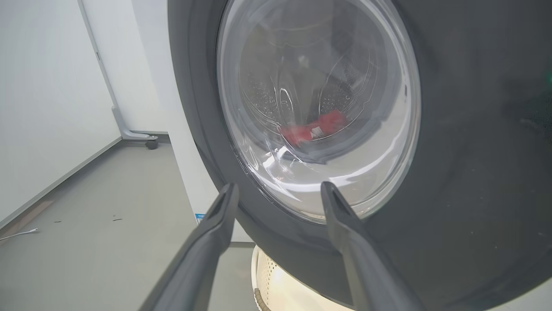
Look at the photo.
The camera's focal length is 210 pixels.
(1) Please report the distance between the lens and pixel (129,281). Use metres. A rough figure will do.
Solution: about 0.42 metres
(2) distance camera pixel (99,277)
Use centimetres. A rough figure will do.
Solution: about 41 centimetres
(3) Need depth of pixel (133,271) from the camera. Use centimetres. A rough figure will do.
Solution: about 44 centimetres
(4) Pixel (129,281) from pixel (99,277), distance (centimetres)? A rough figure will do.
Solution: about 6 centimetres
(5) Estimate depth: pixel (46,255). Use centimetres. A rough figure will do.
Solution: about 42 centimetres
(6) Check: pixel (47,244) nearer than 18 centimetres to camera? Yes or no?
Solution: no
